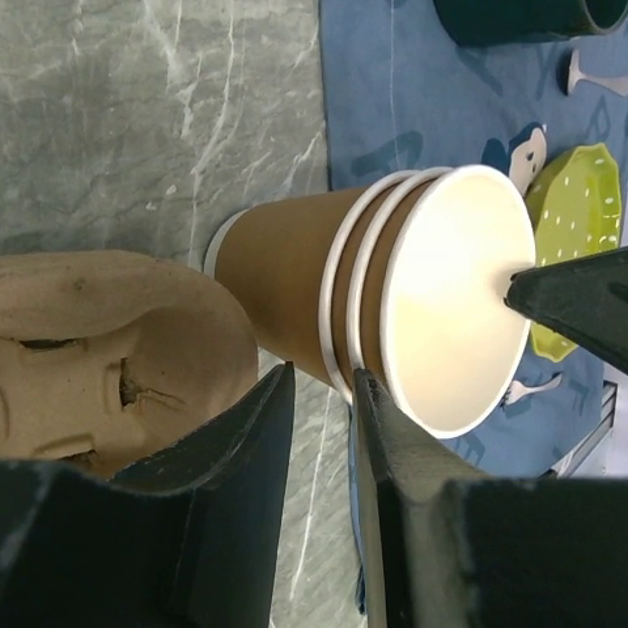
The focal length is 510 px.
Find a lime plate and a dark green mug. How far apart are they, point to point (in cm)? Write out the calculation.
Lime plate: at (575, 206), depth ≈ 46.6 cm
Dark green mug: at (472, 22), depth ≈ 28.7 cm
Gap across the image ≈ 15.3 cm
Depth gap = 46.6 - 28.7 = 17.9 cm
Straight-line distance = sqrt(gap across the image^2 + depth gap^2) = sqrt(15.3^2 + 17.9^2) = 23.5 cm
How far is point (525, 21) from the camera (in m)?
0.268
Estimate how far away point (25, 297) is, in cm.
12.1
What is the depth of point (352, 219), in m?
0.152
